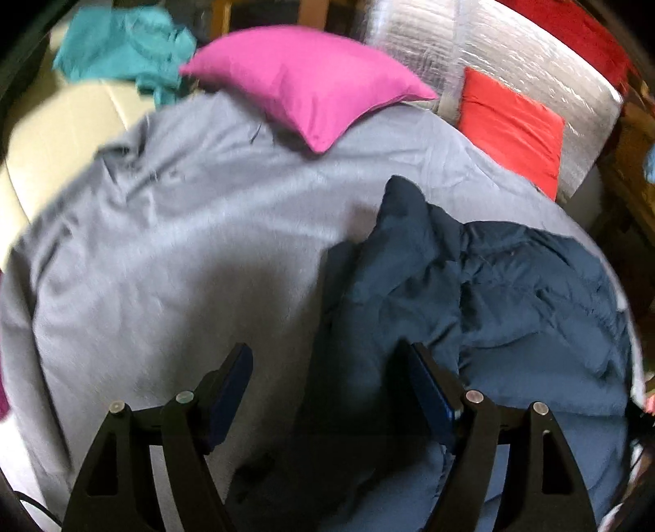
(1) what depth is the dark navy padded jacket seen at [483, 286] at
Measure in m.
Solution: The camera is 0.140 m from the dark navy padded jacket seen at [483, 286].
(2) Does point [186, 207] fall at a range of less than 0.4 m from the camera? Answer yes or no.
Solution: yes
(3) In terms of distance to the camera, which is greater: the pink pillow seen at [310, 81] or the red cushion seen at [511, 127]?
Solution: The farther one is the red cushion.
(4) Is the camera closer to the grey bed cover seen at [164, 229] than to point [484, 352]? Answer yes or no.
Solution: no
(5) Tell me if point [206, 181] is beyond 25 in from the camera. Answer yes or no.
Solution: no
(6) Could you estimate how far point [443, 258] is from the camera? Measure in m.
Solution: About 0.148 m.
